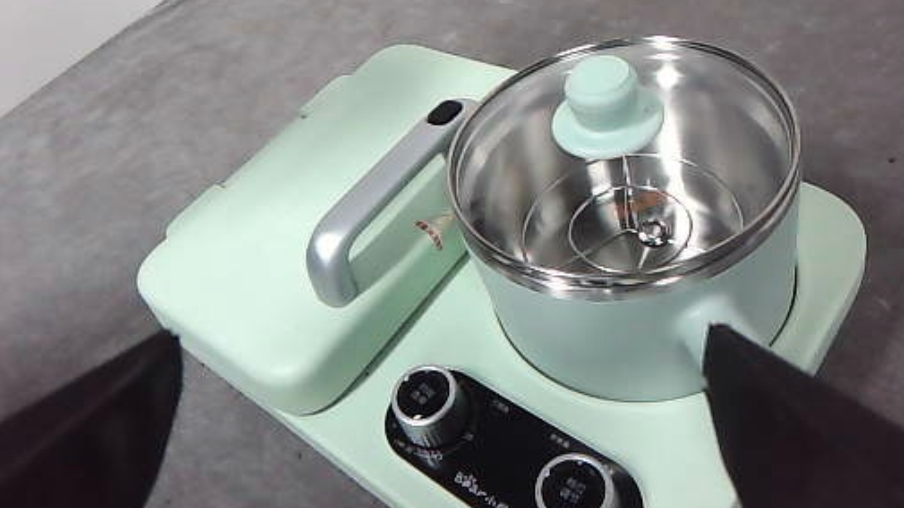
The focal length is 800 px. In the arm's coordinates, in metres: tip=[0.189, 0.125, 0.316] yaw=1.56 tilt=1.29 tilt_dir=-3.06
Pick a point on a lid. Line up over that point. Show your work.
Lid: at (616, 197)
Spot straight below the gripper: below the picture
Offset right in the picture ≈ 0.035 m
Offset up in the picture ≈ 0.217 m
Picture right, in the arm's axes = (cos(yaw), sin(yaw)) = (cos(1.56), sin(1.56)) = (0.011, 1.000)
Picture up, in the arm's axes = (-sin(yaw), cos(yaw)) = (-1.000, 0.011)
Move = offset right * picture right + offset up * picture up = 0.035 * (0.011, 1.000) + 0.217 * (-1.000, 0.011) = (-0.217, 0.037) m
Goal = tip + move = (0.189, 0.125) + (-0.217, 0.037) = (-0.028, 0.162) m
Distance to move = sqrt((-0.217)^2 + 0.037^2) = 0.220 m
Already lined up (within 0.02 m)? 0.220 >= 0.02, so no
